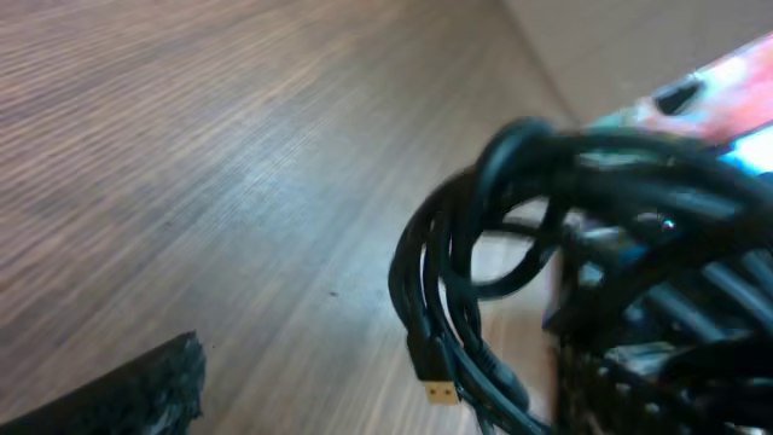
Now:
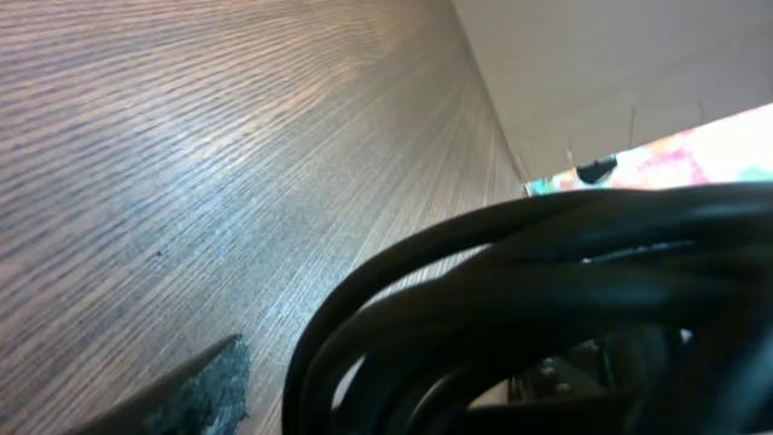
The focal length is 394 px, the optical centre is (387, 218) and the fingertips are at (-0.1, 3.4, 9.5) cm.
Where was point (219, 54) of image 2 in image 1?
[205, 59]
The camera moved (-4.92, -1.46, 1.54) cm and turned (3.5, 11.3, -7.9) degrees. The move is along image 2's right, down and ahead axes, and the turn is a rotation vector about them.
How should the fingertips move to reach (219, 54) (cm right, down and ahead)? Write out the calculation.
Match in image 1: (205, 59)
Lens distortion: small
Corrected for the turn = (205, 59) rotated by (-3.5, -11.3, 7.9) degrees = (132, 39)
Parallax in x = 132 − 219 = -87 px
Pixels from centre = 132 − 387 = -255 px
Depth = (focal length × move right − pixels from centre × move ahead) ÷ parallax = (394 × (-4.92) − (-255) × 1.54) ÷ (-87) = (-1938.48 − (-392.7)) ÷ (-87) = -1545.78 ÷ (-87) = 17.8 cm
Right of the camera = (x − centre x) × depth ÷ focal length = (219 − 387) × 17.8 ÷ 394 = -7.6 cm
Down from the camera = (y − centre y) × depth ÷ focal length = (54 − 218) × 17.8 ÷ 394 = -7.4 cm
Offset = (right, down, depth) − fingertips = (-7.6, -7.4, 17.8) − (-0.1, 3.4, 9.5) = (-7.5, -10.8, 8.3) cm
Between the fingers? no
